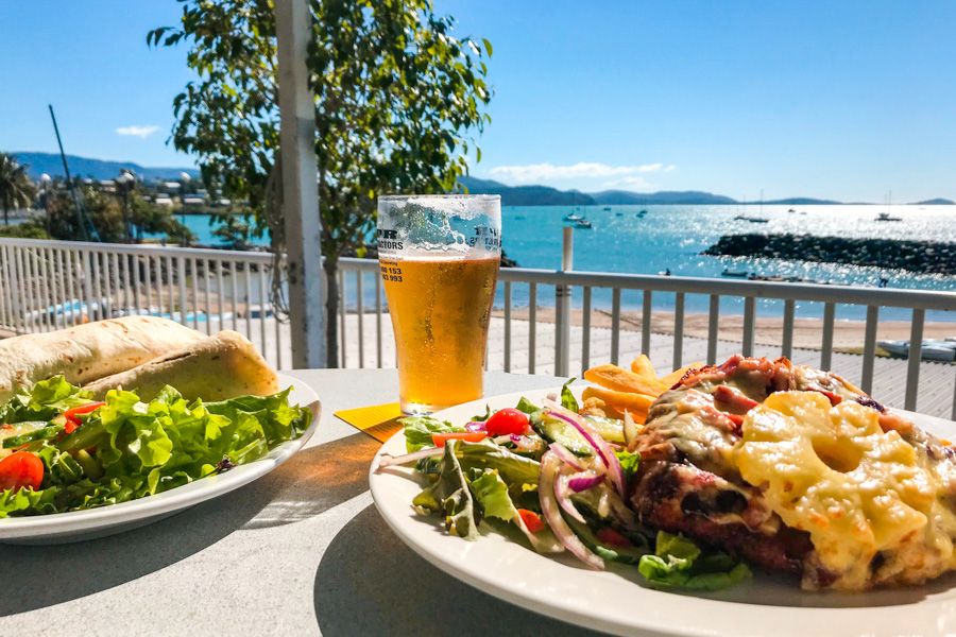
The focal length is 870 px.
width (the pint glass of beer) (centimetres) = 7
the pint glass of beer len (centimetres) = 14
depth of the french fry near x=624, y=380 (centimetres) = 53
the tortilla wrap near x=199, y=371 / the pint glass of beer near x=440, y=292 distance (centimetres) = 16
